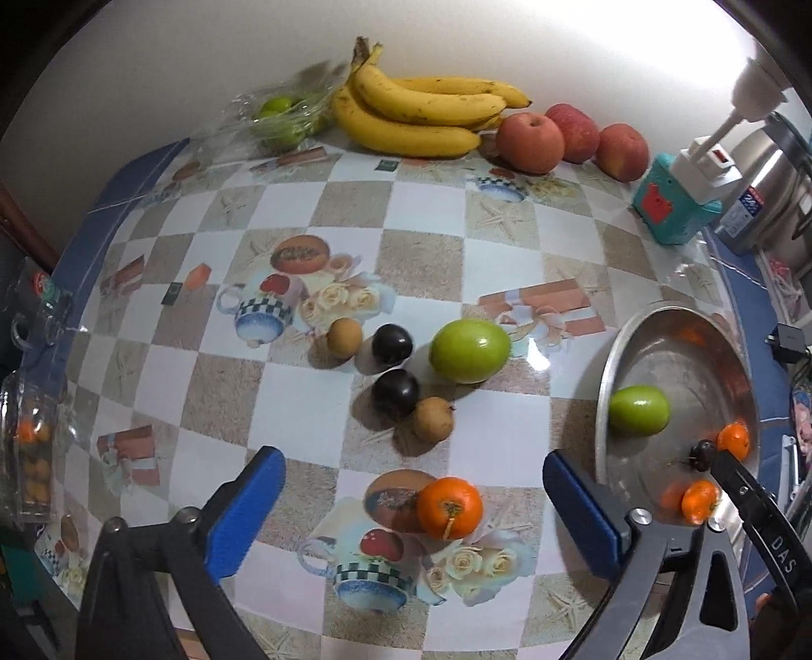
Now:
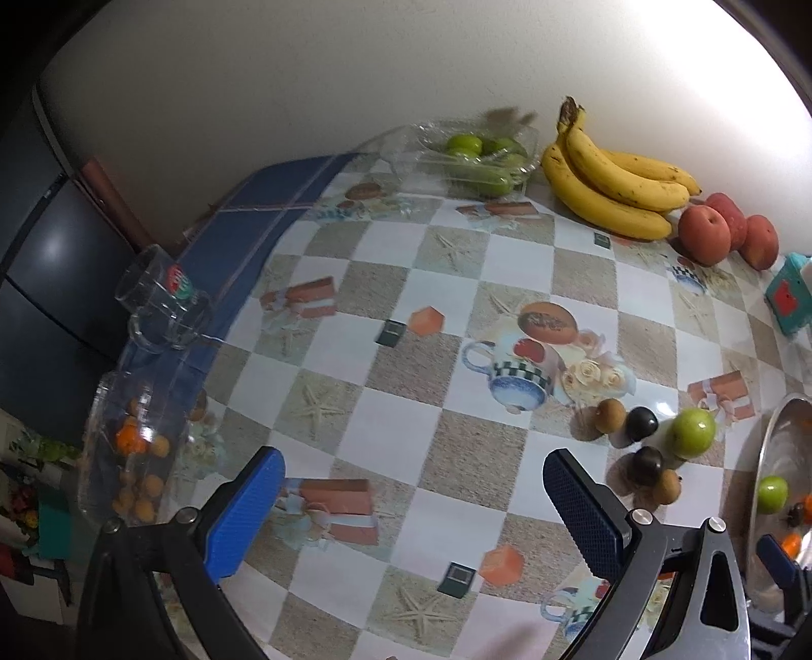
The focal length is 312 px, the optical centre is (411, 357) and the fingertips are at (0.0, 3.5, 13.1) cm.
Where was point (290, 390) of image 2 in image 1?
[110, 359]
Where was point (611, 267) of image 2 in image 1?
[387, 188]
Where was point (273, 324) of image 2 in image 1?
[105, 306]
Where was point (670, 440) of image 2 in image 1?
[432, 360]
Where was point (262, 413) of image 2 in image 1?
[95, 383]
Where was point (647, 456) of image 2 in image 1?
[387, 380]
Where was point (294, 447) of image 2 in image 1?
[111, 406]
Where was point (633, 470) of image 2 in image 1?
[376, 399]
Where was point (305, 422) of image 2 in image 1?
[117, 383]
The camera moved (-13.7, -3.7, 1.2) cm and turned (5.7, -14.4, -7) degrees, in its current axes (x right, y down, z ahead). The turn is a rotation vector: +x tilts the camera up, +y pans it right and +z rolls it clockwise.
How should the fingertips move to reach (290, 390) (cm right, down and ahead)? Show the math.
Same point in image 1: (110, 359)
Lens distortion: too large to triangulate
Depth: about 26.2 cm
Right of the camera: about -10.7 cm
Down from the camera: about 2.9 cm
From the fingertips = (right, down, depth) - fingertips = (-10.7, 2.9, 26.2) - (0.0, 3.5, 13.1) = (-10.7, -0.6, 13.1) cm
Between the fingers? no
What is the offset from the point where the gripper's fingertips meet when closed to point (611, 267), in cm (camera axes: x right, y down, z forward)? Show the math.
Same point in image 1: (387, 188)
Lens distortion: too large to triangulate
Depth: about 25.5 cm
Right of the camera: about 20.0 cm
Down from the camera: about -9.0 cm
From the fingertips = (right, down, depth) - fingertips = (20.0, -9.0, 25.5) - (0.0, 3.5, 13.1) = (20.0, -12.5, 12.4) cm
Between the fingers? no
